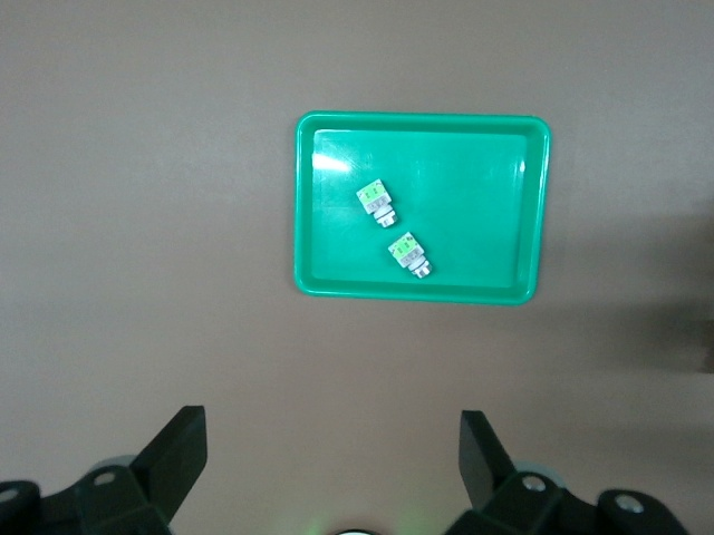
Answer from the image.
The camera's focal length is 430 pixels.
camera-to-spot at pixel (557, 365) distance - 63.8 centimeters
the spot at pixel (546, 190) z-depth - 57.6 centimeters
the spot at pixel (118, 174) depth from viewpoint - 62.7 centimeters
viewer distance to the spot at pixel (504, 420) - 65.9 centimeters
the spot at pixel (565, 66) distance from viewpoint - 56.3 centimeters
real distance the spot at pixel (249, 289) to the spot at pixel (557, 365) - 47.2 centimeters
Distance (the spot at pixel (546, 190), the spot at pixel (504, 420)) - 34.9 centimeters
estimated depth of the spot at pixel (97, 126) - 61.6 centimeters
